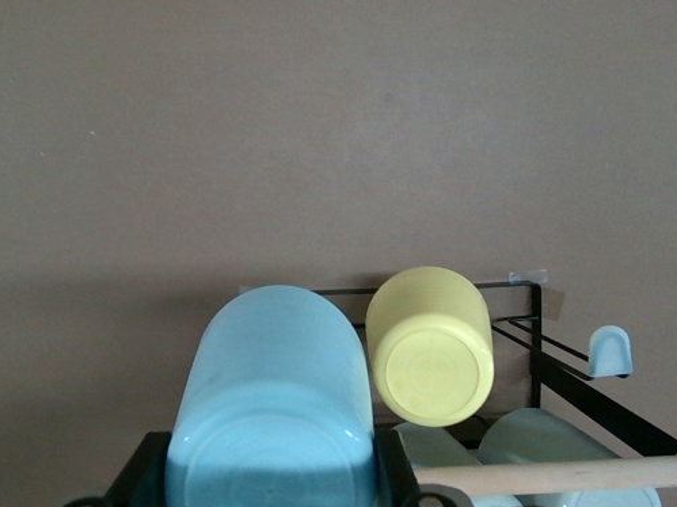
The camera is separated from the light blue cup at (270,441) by 12.7 cm.
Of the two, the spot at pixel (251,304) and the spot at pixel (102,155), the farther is the spot at pixel (102,155).
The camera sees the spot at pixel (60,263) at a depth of 38.1 cm.
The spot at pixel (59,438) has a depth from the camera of 39.3 cm.
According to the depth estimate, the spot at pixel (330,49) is 38.9 cm from the camera.
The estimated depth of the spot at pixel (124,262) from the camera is 38.7 cm.
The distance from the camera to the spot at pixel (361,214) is 40.5 cm.
